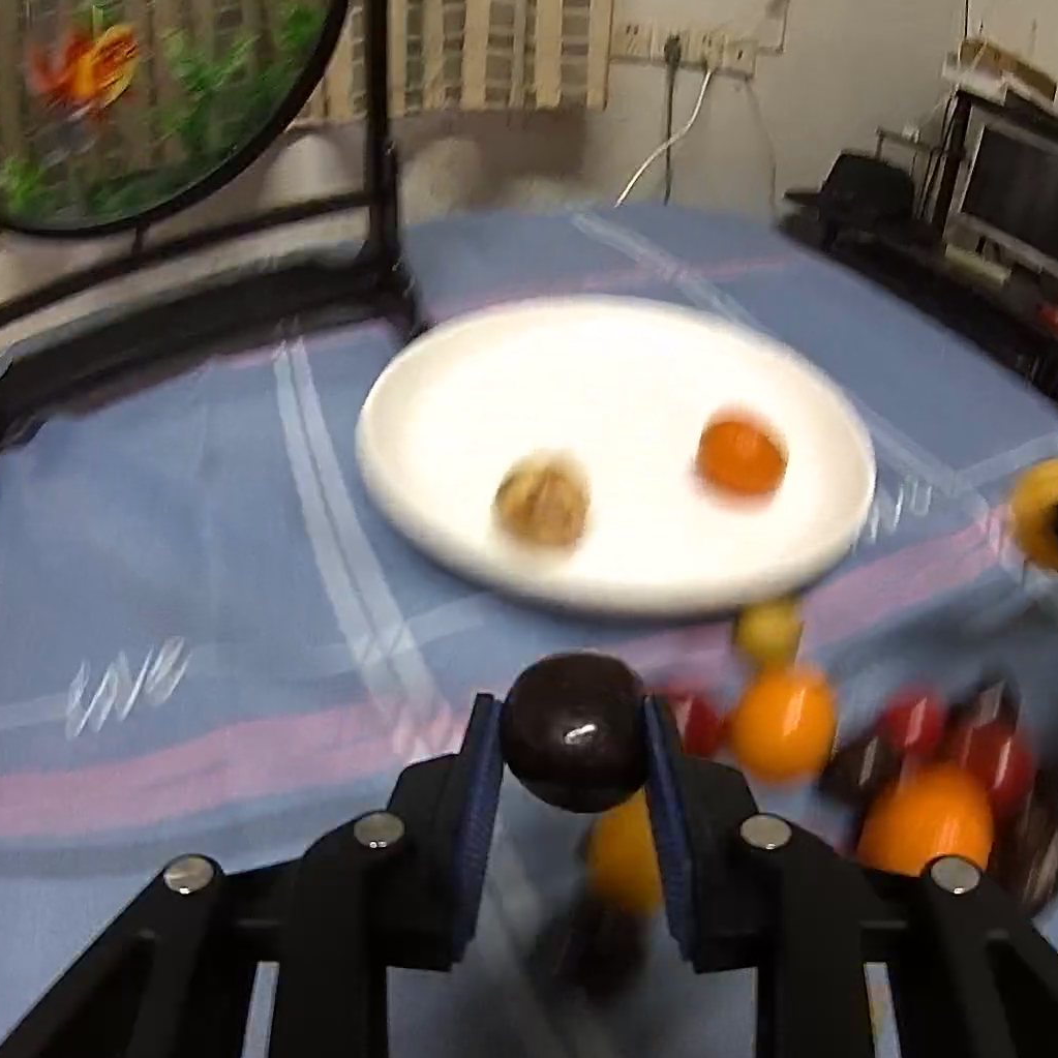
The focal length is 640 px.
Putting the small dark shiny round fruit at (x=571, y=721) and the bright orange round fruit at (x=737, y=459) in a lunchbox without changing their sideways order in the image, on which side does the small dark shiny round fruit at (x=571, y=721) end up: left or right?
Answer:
left
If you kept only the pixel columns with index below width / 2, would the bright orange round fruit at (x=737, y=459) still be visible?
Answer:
no
